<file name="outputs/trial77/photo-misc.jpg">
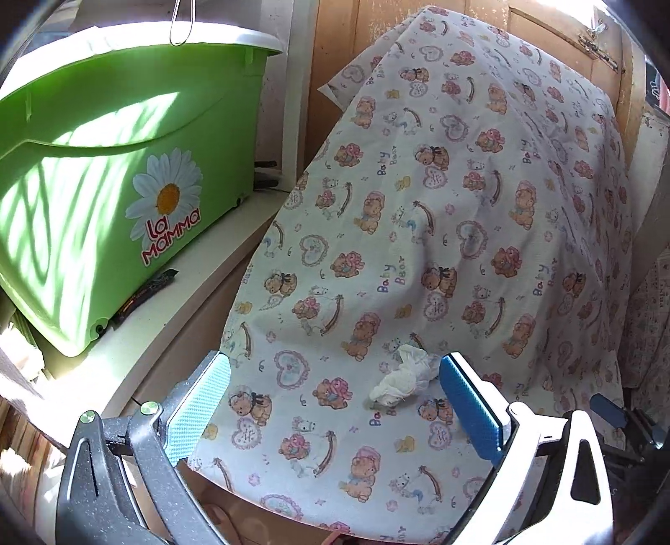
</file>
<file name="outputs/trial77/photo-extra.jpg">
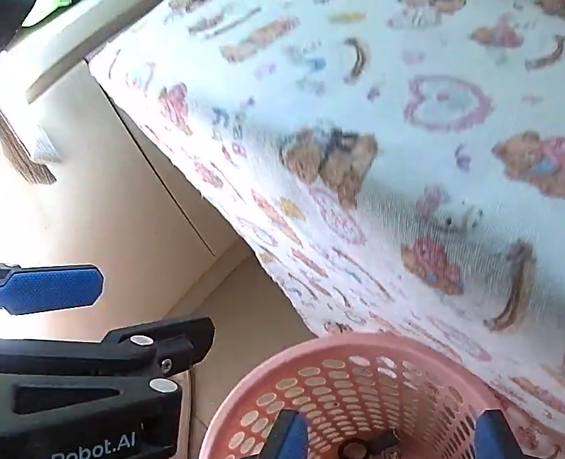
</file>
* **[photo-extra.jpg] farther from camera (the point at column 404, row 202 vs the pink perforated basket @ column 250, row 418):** The pink perforated basket @ column 250, row 418
